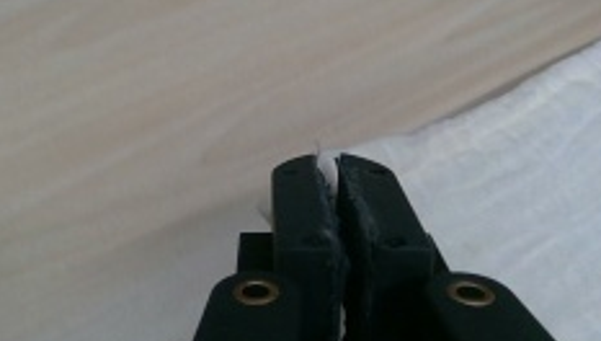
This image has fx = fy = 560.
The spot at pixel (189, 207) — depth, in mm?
163 millimeters
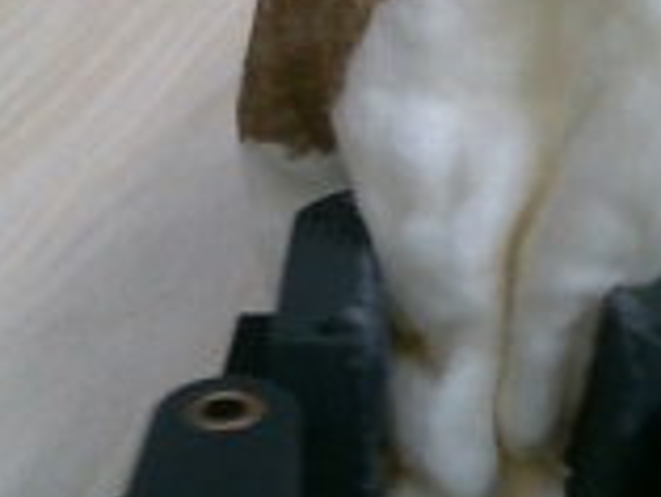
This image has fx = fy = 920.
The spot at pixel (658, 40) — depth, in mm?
79 millimeters
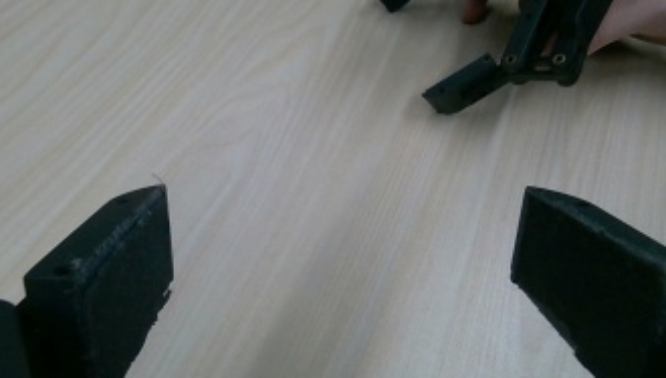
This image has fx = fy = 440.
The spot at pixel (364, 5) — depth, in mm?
306 millimeters
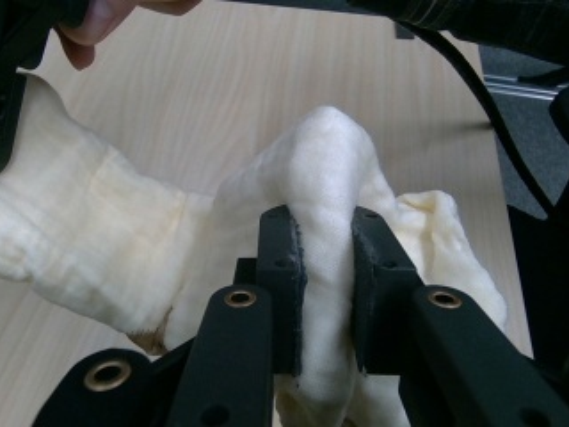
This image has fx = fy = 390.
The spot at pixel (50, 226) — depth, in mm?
148 millimeters
